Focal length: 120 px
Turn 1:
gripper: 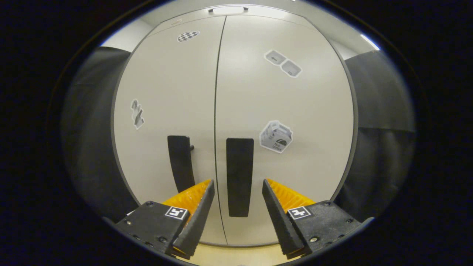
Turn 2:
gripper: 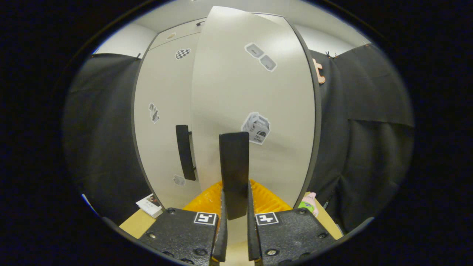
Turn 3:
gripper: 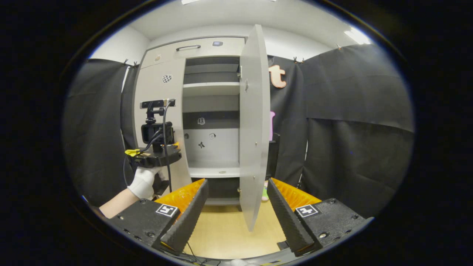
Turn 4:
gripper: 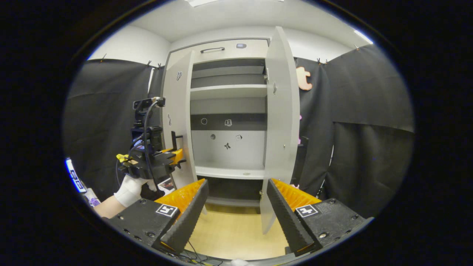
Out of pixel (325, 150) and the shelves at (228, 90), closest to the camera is the shelves at (228, 90).
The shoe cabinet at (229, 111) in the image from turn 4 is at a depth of 0.831 m.
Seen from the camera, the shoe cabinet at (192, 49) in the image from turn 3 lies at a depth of 0.394 m.
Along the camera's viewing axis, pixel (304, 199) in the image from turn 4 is 0.082 m out.
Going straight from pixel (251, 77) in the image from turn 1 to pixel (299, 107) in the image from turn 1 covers 0.092 m.
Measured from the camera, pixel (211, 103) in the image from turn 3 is 0.783 m away.
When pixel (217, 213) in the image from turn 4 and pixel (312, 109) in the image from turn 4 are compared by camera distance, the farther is pixel (312, 109) in the image from turn 4.
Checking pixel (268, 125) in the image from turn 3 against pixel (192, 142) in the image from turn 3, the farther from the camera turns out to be pixel (192, 142) in the image from turn 3.
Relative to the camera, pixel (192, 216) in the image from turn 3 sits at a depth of 0.077 m.
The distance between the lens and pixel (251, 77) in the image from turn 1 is 0.162 m.
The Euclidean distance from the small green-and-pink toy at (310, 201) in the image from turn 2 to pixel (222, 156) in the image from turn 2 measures 0.510 m.
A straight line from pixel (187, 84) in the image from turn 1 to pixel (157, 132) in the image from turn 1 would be 0.106 m long.
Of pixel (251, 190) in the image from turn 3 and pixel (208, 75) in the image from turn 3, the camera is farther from pixel (208, 75) in the image from turn 3.
